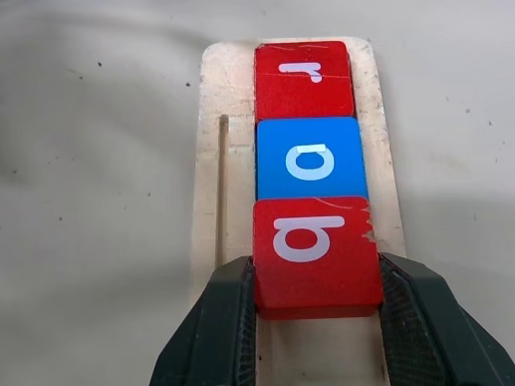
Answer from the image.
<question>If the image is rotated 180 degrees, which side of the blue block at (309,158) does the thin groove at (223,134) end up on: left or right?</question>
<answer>right</answer>
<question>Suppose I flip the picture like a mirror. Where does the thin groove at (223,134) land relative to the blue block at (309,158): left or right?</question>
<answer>right</answer>
